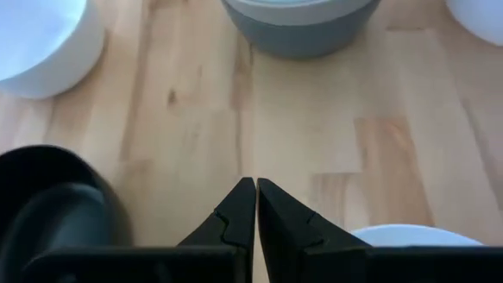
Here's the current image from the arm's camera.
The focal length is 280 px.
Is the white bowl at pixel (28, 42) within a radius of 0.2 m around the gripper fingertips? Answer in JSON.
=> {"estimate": false}
